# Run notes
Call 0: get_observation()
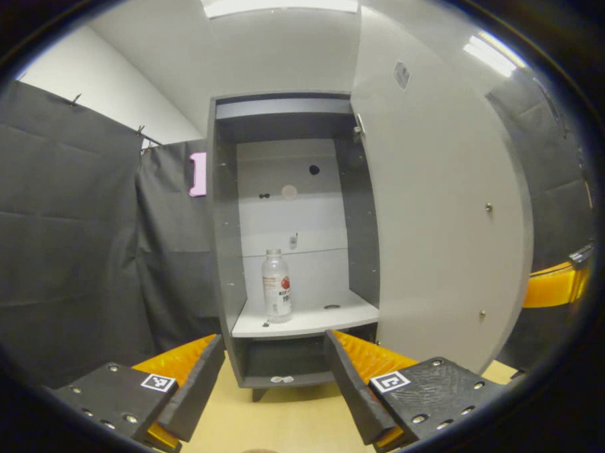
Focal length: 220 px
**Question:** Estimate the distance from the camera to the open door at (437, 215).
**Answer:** 0.280m.

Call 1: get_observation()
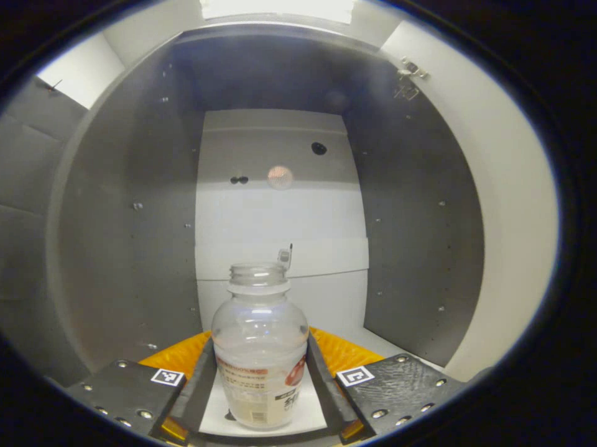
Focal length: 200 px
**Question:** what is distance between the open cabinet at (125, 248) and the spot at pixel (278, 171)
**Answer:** 0.358m.

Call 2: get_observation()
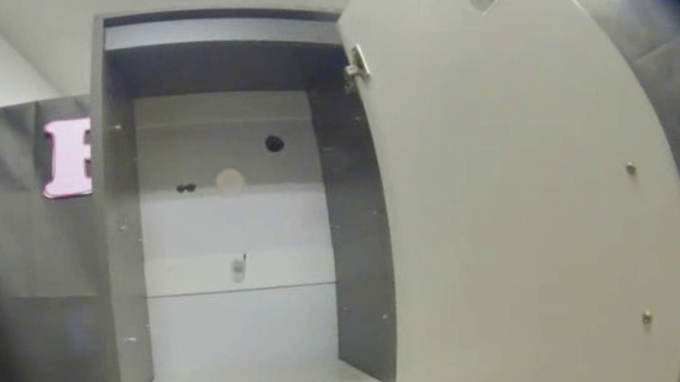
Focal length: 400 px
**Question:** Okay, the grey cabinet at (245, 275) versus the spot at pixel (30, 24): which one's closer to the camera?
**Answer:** The grey cabinet at (245, 275).

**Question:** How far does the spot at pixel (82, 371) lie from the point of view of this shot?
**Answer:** 0.791m.

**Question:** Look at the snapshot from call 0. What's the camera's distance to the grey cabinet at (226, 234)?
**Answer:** 0.521m.

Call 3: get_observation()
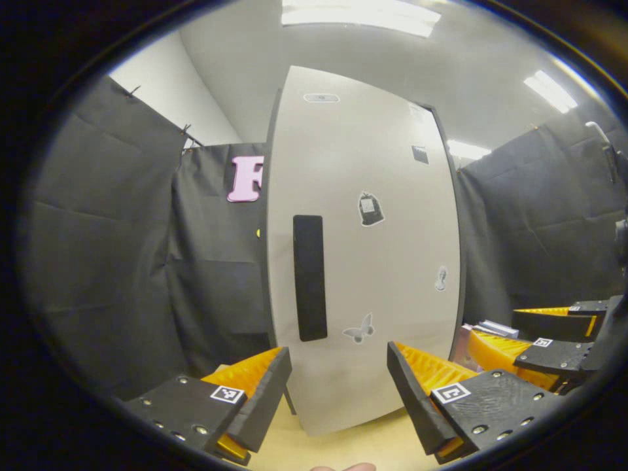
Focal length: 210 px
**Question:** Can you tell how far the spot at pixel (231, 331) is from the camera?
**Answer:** 0.905m.

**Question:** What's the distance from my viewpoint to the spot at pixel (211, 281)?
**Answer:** 0.947m.

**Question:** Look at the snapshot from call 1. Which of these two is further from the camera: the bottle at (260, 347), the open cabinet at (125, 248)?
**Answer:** The open cabinet.

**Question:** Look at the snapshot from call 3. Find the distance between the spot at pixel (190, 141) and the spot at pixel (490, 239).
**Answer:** 2.125m.

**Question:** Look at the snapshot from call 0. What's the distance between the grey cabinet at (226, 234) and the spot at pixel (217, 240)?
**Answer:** 0.089m.

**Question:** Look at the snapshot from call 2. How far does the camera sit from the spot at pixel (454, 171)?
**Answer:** 0.426m.

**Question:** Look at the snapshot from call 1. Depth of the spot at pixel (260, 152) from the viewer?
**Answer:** 0.426m.

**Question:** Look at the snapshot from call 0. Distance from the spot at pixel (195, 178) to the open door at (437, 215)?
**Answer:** 1.284m.

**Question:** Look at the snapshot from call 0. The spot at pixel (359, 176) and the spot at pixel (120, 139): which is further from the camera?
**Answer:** The spot at pixel (120, 139).

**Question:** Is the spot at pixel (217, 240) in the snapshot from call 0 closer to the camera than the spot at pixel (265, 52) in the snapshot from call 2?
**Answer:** Yes.

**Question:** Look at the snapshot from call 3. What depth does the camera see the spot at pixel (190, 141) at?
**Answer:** 1.290m.

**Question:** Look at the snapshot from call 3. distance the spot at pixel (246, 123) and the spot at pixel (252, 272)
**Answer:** 2.341m.

